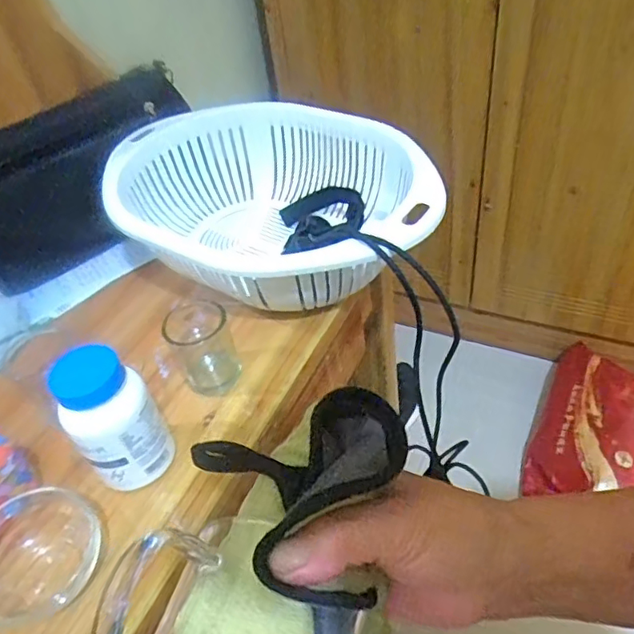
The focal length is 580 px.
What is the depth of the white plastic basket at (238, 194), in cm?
56.9
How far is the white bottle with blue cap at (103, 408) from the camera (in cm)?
41.4
